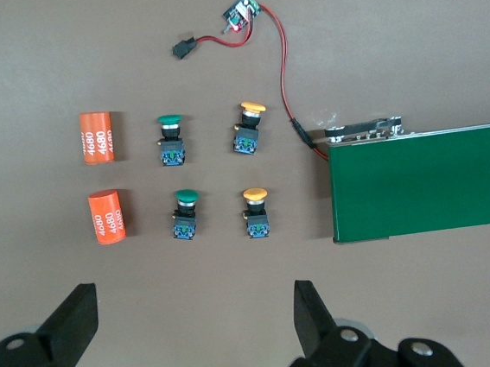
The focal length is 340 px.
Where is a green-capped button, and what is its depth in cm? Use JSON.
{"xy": [186, 196], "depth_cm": 54.2}
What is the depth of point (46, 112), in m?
0.54
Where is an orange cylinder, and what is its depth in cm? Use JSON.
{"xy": [96, 129], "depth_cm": 50.9}
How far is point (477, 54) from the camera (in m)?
0.52
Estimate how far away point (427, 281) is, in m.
0.60
